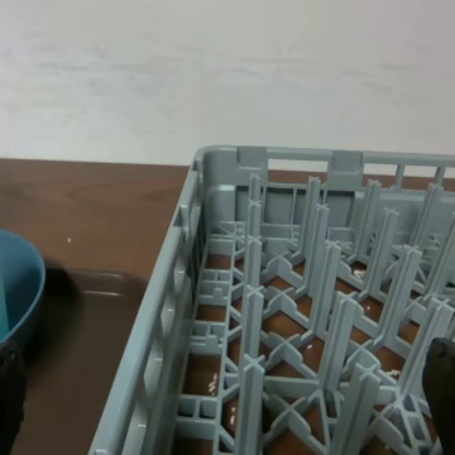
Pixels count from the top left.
[INFO] left or right from the gripper to the brown tray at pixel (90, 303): left
[INFO] fingertip advance needed to reach the brown tray (centimeters): 22.2
